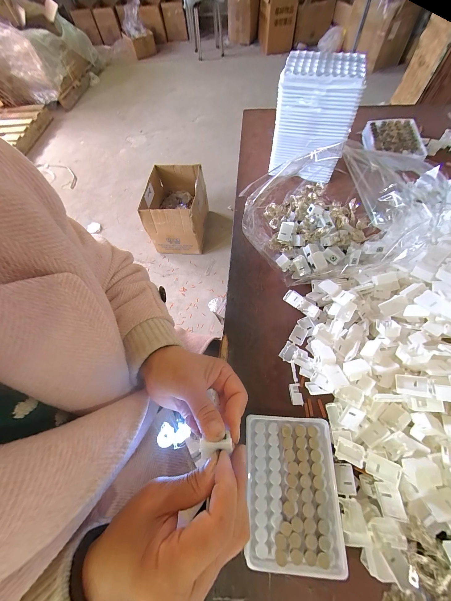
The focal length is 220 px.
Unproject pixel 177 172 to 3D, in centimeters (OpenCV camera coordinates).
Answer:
(-26.7, -71.9, 120.8)

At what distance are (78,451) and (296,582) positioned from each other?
25.7cm

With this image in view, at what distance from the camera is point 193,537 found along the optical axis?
0.134 m

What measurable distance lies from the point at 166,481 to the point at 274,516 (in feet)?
0.444

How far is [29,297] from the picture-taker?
16.5cm

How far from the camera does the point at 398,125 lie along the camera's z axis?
1.539ft

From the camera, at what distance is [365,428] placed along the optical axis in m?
0.238

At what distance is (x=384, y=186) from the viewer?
31.8cm

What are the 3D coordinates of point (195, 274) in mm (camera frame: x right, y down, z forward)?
(-171, -149, 1230)

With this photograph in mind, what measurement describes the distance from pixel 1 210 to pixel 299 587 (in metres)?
0.430

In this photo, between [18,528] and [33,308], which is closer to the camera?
[18,528]

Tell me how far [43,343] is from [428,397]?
0.343 m

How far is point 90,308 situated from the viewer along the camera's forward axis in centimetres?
20.4

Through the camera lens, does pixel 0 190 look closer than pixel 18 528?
No

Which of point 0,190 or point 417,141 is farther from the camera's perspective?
point 417,141

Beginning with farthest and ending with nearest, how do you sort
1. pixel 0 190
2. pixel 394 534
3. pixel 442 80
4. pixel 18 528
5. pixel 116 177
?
pixel 116 177, pixel 442 80, pixel 394 534, pixel 0 190, pixel 18 528

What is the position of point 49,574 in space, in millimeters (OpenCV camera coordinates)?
(-134, 209, 164)

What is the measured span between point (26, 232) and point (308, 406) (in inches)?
13.62

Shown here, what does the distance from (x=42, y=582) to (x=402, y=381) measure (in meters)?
0.364

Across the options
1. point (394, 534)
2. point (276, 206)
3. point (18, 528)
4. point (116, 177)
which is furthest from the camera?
point (116, 177)

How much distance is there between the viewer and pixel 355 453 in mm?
229

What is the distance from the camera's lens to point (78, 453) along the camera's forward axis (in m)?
0.155

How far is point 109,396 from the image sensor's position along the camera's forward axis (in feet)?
0.712
